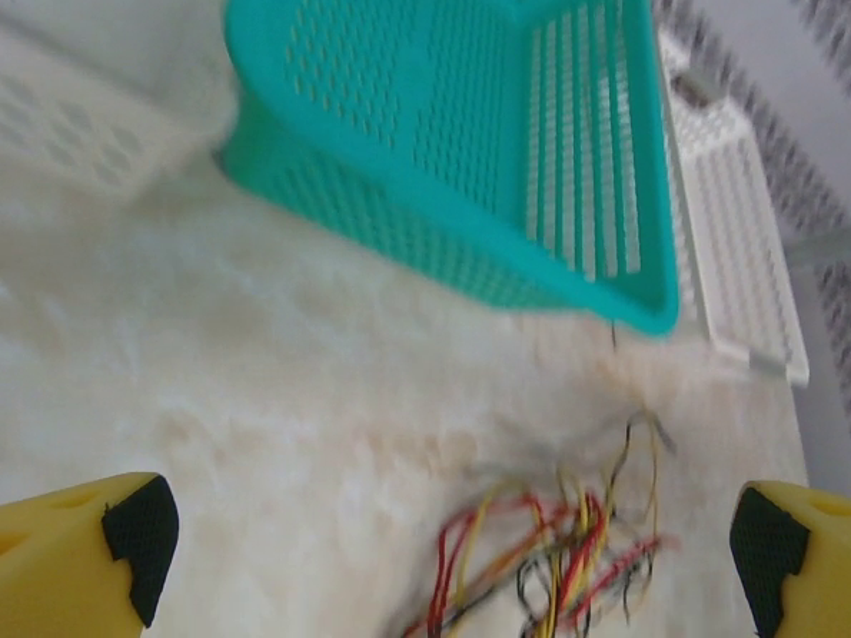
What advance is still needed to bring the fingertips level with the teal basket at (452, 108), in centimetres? It's 34.0 centimetres.
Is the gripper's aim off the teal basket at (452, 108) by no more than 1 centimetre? nope
